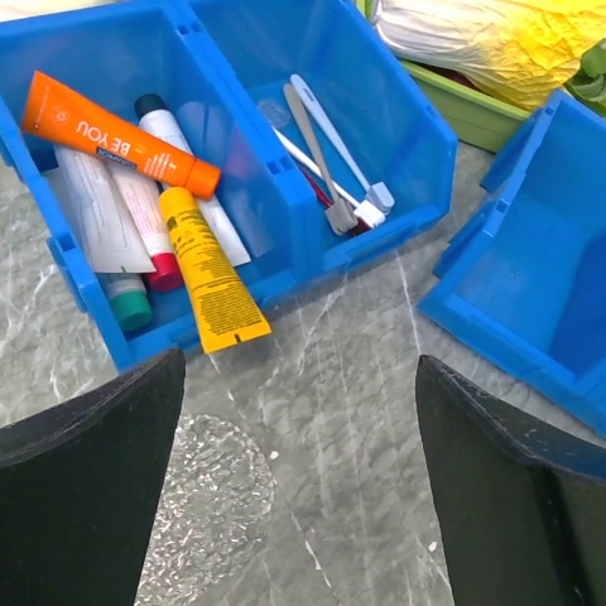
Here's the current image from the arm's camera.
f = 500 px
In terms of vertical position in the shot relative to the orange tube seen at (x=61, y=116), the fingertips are further down.
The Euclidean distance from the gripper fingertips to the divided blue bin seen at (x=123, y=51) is 35.3 cm.
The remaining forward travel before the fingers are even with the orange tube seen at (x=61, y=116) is 26.1 cm.
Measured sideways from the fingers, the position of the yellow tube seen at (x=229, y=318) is 5.6 cm to the left.
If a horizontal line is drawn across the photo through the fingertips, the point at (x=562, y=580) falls below it.
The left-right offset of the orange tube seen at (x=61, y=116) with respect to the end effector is 19.2 cm to the left.
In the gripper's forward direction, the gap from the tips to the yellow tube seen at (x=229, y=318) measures 12.2 cm.
